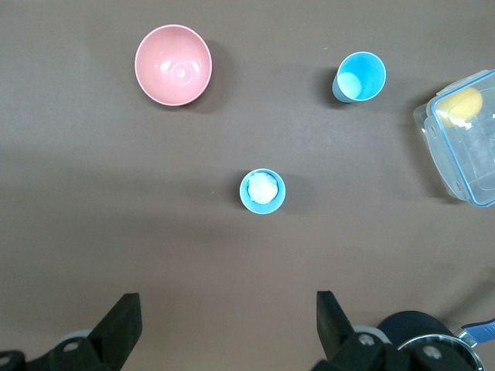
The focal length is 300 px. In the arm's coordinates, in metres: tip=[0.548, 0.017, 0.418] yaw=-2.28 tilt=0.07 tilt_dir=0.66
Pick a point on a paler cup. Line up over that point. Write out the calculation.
Paler cup: pixel (261, 192)
Where the gripper would land: (256, 196)
Gap right in the image ~ 0.010 m
Gap up in the image ~ 0.010 m
Image right, in the arm's axes = (cos(yaw), sin(yaw)) = (cos(-2.28), sin(-2.28)) = (-0.651, -0.759)
Image up, in the arm's axes = (-sin(yaw), cos(yaw)) = (0.759, -0.651)
Move = gap right * image right + gap up * image up = 0.010 * (-0.651, -0.759) + 0.010 * (0.759, -0.651) = (0.001, -0.014) m
New position = tip + move = (0.548, 0.017) + (0.001, -0.014) = (0.549, 0.003) m
Distance to move = sqrt(0.001**2 + (-0.014)**2) = 0.014 m
Lined up before moving (within 0.02 m)? 0.014 < 0.02, so yes
